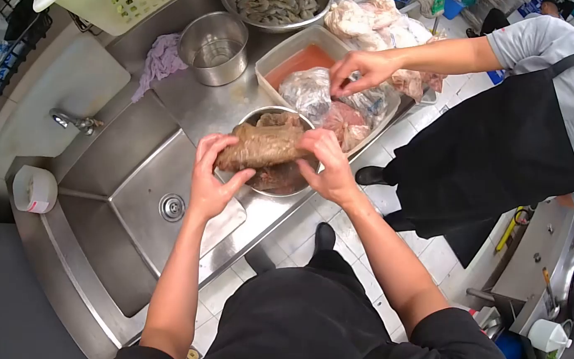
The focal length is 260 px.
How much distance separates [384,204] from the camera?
1.523 metres

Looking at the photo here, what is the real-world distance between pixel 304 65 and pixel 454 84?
5.359 feet

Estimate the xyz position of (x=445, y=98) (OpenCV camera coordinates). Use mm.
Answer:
(1295, -668, 1733)

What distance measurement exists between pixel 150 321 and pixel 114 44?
0.678 metres

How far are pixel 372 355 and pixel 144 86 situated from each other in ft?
2.807

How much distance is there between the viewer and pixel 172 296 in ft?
1.190

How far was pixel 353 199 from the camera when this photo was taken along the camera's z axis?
447 mm

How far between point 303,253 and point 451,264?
108.7 centimetres

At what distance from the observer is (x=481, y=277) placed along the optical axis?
1506mm

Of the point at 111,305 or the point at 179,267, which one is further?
the point at 111,305

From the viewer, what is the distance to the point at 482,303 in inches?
50.64

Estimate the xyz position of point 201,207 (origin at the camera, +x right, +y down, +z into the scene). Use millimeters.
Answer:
(-143, 46, 409)

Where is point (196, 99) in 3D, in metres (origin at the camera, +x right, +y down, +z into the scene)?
(-0.261, -0.228, 0.678)

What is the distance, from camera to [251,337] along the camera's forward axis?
0.286m

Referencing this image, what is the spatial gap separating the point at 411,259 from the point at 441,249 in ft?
4.701

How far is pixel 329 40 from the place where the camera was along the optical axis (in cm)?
67.4

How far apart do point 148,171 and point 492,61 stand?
125.9 centimetres

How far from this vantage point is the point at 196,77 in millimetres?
669

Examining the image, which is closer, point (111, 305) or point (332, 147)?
point (332, 147)

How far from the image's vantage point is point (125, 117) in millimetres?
766
